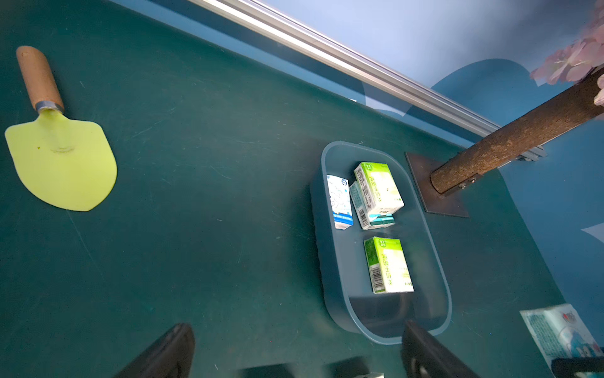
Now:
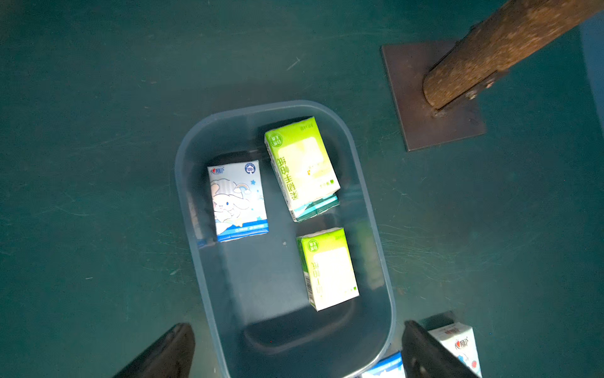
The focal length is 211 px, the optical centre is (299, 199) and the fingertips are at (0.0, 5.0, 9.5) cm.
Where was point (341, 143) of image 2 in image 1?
[403, 182]
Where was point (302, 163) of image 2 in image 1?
[383, 183]
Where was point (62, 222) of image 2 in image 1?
[212, 176]
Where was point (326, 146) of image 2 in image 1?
[394, 182]
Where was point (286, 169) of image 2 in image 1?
[374, 183]
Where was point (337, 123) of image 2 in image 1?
[401, 170]
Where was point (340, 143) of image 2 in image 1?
[402, 182]
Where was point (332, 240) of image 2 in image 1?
[394, 244]
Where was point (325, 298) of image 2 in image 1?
[392, 284]
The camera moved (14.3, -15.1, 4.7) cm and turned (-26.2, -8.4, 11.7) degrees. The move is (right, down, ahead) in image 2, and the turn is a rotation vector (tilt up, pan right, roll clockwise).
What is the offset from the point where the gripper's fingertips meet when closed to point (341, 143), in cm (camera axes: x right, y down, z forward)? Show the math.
Match in image 1: (403, 182)
Lens distortion: small
With the camera's turn undone = (403, 182) rotated by (26.2, 8.4, -11.7) degrees = (452, 32)
Disparity in x = 452 - 341 = 111 px
Pixels from centre = 452 - 299 = 153 px
Depth = (focal length × move right - pixels from centre × move ahead) / disparity = (211 × 14.3 - 153 × 4.7) / 111 = (3017.3 - 719.1) / 111 = 2298.2 / 111 = 20.7 cm
Right of the camera ≈ 4.2 cm
Down from the camera ≈ -5.1 cm
From the fingertips = (right, down, depth) - fingertips = (4.2, -5.1, 20.7) - (0.0, 5.0, 9.5) = (4.2, -10.1, 11.2) cm
Between the fingers? no
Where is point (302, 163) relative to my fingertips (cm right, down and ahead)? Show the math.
Match in image 1: (383, 183)
Lens distortion: small
With the camera's turn undone = (383, 183) rotated by (26.2, 8.4, -11.7) degrees = (424, 42)
Disparity in x = 424 - 302 = 122 px
Pixels from centre = 424 - 299 = 125 px
Depth = (focal length × move right - pixels from centre × move ahead) / disparity = (211 × 14.3 - 125 × 4.7) / 122 = (3017.3 - 587.5) / 122 = 2429.8 / 122 = 19.9 cm
Right of the camera ≈ 0.3 cm
Down from the camera ≈ -3.2 cm
From the fingertips = (right, down, depth) - fingertips = (0.3, -3.2, 19.9) - (0.0, 5.0, 9.5) = (0.3, -8.2, 10.4) cm
Between the fingers? no
